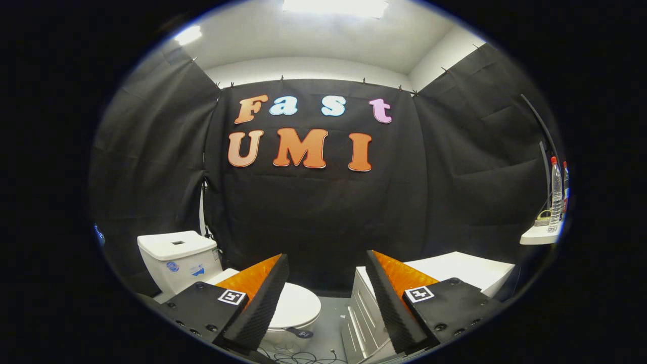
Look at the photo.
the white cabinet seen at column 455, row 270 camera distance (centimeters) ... 42.6
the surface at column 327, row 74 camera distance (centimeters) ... 135.1
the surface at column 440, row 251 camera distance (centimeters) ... 98.9
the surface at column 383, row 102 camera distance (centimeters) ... 122.3
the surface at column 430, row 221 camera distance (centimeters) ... 112.7
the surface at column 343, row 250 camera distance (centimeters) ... 119.1
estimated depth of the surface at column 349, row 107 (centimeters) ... 122.6
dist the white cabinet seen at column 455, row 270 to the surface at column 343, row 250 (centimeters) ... 87.3
